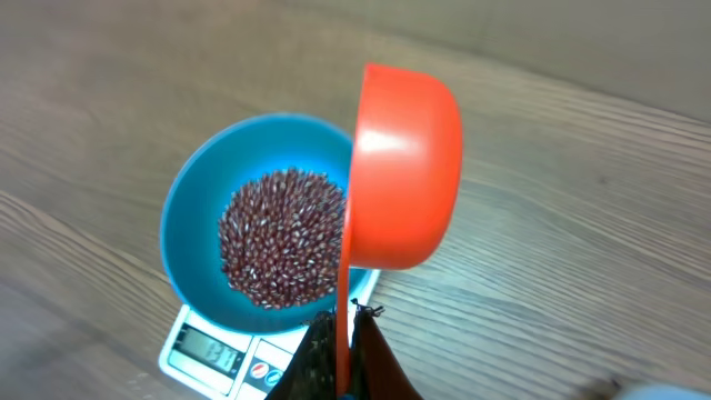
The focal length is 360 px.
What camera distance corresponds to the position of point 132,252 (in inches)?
14.63

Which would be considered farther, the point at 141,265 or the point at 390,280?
the point at 141,265

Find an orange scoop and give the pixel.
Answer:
[406, 167]

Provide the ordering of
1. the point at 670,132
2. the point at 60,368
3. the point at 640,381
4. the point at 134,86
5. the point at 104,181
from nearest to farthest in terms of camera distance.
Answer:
the point at 640,381 → the point at 60,368 → the point at 670,132 → the point at 104,181 → the point at 134,86

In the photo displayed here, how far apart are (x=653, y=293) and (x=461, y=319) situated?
0.555 feet

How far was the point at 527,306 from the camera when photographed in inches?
12.60

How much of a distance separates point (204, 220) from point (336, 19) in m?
0.31

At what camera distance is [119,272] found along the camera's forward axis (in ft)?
1.20

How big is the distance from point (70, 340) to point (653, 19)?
0.71m

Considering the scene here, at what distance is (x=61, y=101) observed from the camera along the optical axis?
45.1cm

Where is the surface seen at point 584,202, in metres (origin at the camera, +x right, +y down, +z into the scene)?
(0.225, 0.004, 0.347)

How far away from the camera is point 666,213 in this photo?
1.103ft

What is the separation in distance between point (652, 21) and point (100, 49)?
2.243 ft

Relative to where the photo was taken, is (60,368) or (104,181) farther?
(104,181)

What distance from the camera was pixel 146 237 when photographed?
376mm

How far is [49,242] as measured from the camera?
38.4 centimetres

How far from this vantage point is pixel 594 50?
0.40m

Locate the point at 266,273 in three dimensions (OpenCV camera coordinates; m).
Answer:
(-0.070, 0.061, 0.293)
